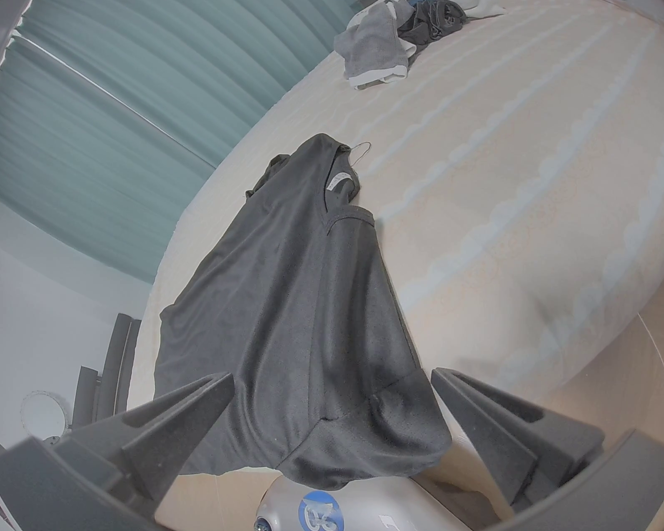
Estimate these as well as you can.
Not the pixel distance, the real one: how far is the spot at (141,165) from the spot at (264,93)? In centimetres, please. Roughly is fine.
110 centimetres
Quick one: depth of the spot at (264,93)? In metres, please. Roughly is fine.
1.22 metres
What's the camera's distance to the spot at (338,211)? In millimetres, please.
179 millimetres
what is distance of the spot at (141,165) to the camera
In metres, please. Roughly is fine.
1.25 metres
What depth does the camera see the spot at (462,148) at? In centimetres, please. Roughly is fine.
17 centimetres
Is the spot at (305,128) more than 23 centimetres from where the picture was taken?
yes
